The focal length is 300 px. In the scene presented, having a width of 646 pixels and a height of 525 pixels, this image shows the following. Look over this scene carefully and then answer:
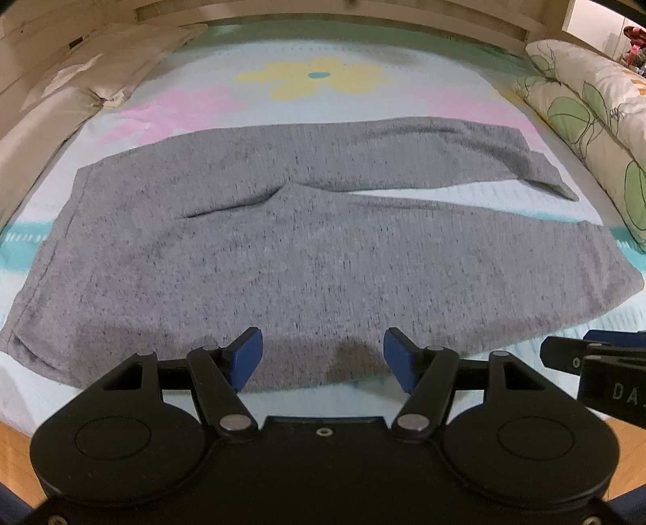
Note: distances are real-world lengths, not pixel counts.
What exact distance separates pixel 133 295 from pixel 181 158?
20.4 cm

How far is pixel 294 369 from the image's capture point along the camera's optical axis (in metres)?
0.20

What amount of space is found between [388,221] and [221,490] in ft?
0.87

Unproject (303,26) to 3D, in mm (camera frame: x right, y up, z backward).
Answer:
(-71, 855, -825)

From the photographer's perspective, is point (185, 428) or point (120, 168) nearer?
point (185, 428)

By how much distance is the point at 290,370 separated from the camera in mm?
199

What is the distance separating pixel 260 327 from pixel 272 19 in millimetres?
1199

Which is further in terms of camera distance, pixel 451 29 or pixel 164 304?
pixel 451 29

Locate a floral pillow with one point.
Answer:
[597, 120]

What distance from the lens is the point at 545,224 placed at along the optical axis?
28.6cm

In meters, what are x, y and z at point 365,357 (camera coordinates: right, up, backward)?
(0.030, -0.066, -0.206)

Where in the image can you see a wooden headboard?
(323, 9)

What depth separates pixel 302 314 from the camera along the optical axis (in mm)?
224

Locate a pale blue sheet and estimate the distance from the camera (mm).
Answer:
(315, 105), 493 mm

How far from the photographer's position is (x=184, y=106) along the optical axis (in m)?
0.49

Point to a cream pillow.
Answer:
(101,68)

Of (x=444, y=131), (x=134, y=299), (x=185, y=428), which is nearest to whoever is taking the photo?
(x=185, y=428)

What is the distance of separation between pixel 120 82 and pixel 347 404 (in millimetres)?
849

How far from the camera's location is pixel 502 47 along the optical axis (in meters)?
0.90

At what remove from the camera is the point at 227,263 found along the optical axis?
247mm

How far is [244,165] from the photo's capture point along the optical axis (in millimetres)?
329
